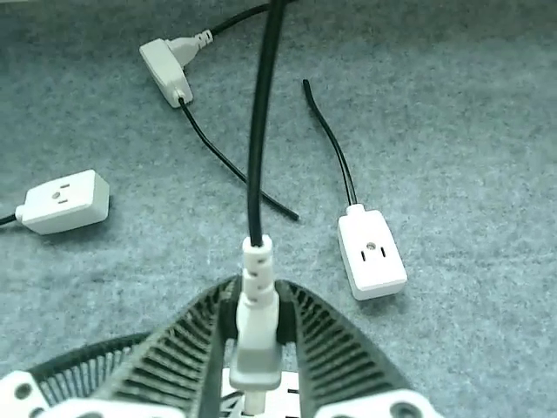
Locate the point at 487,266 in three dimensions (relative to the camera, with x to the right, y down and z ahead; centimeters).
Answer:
(12.3, 3.6, 24.4)

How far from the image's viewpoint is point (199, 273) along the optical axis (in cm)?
24.2

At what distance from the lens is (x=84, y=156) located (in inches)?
11.35

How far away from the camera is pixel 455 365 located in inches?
8.50

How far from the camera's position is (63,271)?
9.64 inches

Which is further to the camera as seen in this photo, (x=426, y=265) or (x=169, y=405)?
(x=426, y=265)

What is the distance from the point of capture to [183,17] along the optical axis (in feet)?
1.18

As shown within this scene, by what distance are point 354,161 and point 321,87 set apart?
0.252ft

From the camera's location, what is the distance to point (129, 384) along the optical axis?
8.2 centimetres

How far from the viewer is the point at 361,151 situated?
0.29 metres

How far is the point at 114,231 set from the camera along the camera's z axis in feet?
0.84

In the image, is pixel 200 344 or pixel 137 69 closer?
pixel 200 344

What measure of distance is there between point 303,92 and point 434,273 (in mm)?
171

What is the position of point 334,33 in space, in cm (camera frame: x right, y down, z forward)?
(4.1, -15.6, 35.0)

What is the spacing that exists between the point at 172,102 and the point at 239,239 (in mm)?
125

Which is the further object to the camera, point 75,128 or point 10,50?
point 10,50

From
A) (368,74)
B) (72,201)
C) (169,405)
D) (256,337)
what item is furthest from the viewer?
(368,74)

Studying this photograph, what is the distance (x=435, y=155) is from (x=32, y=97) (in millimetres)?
319

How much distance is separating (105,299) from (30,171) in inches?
4.73

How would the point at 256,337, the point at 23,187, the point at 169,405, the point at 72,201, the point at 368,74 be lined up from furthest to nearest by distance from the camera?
the point at 368,74
the point at 23,187
the point at 72,201
the point at 256,337
the point at 169,405

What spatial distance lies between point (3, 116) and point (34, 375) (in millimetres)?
247

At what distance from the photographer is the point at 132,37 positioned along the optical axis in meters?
0.35

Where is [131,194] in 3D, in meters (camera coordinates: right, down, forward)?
(-0.108, -0.010, 0.272)
